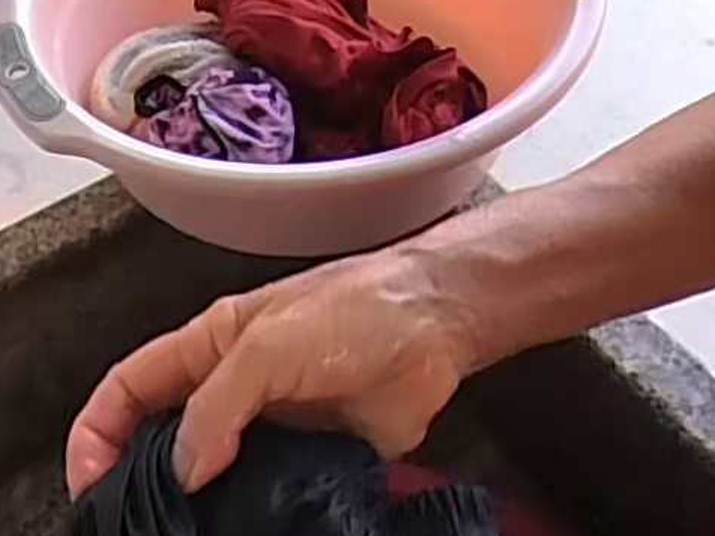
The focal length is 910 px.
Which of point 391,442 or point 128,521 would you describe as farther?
point 391,442

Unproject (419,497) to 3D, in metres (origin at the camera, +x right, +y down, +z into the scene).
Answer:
(0.020, 0.074, 0.310)

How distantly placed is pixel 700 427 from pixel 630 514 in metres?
0.106

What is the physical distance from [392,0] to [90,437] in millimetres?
452

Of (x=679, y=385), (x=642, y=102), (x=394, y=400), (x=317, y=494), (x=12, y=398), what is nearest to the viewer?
(x=317, y=494)

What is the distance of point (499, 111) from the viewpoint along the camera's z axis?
1.379 ft

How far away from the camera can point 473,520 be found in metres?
0.311

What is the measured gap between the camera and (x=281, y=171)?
0.397m

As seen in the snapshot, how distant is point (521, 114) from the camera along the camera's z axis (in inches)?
16.53

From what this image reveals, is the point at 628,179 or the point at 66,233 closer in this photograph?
the point at 628,179

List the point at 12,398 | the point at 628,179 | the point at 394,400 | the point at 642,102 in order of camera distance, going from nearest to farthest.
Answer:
1. the point at 394,400
2. the point at 628,179
3. the point at 12,398
4. the point at 642,102

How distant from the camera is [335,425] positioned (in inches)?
12.42

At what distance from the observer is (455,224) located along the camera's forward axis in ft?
1.045

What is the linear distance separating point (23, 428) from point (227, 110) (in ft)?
1.110

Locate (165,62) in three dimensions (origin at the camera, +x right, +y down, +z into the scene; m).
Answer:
(-0.105, -0.113, 0.483)

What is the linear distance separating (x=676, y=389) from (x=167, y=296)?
326mm

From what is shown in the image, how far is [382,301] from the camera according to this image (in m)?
0.293

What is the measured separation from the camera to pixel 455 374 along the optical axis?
316mm

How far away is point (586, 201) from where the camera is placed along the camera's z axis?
1.095 ft

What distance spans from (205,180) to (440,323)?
14.3 centimetres

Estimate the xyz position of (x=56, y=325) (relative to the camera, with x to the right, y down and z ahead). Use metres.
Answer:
(-0.196, 0.037, 0.581)

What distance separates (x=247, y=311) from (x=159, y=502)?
0.066 metres
